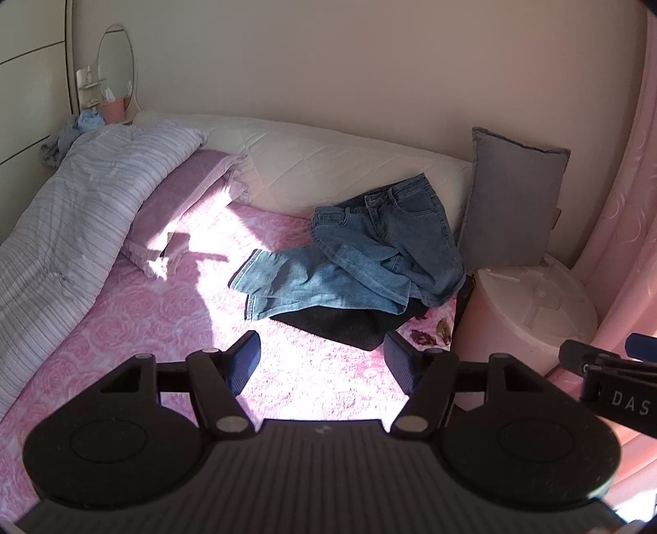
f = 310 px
sensor-to-spot at (566, 292) distance = 80.3 cm
3D dist the spot at (444, 228) to the spot at (101, 83) = 192.4 cm
the spot at (444, 228) depth = 79.1 cm
camera range to the spot at (104, 105) = 114.8 cm
greater camera distance (the spot at (94, 199), the spot at (101, 83)) = The spot at (101, 83)
depth reading for the spot at (524, 323) = 69.4 cm
distance from camera to the spot at (573, 211) = 86.5 cm
